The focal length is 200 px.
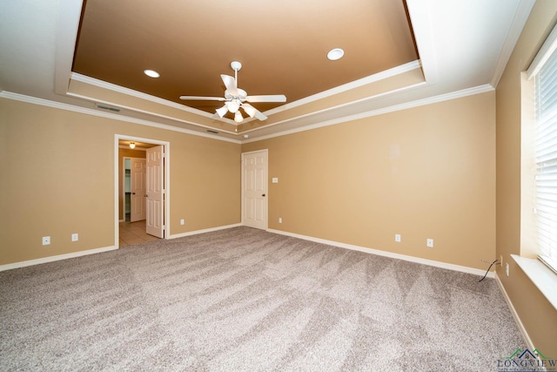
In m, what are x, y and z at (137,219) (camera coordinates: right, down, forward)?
(-4.70, 1.13, 6.63)

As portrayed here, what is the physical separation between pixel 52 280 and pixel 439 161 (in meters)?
5.53

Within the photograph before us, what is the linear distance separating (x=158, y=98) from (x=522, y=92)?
4985 millimetres

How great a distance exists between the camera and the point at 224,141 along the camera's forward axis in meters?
5.53

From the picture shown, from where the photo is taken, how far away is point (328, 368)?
1.34m

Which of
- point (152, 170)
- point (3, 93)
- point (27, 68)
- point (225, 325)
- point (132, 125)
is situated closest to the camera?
point (225, 325)

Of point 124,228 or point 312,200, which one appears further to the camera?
point 124,228

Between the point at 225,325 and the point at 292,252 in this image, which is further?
the point at 292,252

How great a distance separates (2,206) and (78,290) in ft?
6.45

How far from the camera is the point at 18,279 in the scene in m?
2.59

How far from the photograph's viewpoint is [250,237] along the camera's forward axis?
4637mm

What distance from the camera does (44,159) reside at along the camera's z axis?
3.15 metres

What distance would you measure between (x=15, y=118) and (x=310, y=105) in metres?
4.59

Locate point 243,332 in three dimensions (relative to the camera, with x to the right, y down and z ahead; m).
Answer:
(-0.30, 1.24, 1.68)

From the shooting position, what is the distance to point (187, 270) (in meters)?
2.87

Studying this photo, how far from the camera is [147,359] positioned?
1.42 m

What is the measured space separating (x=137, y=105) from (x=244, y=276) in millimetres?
3480

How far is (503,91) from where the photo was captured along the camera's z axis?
7.48 ft

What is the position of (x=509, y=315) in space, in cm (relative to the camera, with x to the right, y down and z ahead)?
(217, 122, 186)

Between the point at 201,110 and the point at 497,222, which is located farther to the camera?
the point at 201,110

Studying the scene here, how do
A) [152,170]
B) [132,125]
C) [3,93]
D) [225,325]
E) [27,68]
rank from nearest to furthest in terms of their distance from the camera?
1. [225,325]
2. [27,68]
3. [3,93]
4. [132,125]
5. [152,170]

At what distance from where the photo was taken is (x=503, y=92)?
2.28 metres

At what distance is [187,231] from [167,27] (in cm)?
396
